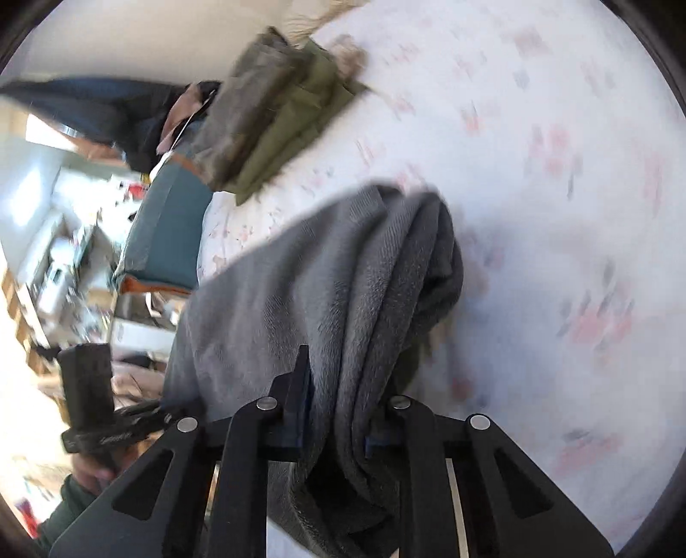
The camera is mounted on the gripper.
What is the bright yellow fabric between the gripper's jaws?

The fabric there is dark grey, not yellow.

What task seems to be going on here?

Grippers seem to be folding or handling laundry on a bed.

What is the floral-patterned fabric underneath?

The folded green and grey fabric items

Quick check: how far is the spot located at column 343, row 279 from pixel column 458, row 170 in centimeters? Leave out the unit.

15

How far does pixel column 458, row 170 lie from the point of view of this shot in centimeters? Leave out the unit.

18

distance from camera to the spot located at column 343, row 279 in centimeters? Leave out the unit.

10

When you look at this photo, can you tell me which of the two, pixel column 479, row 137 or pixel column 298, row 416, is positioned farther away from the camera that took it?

pixel column 479, row 137

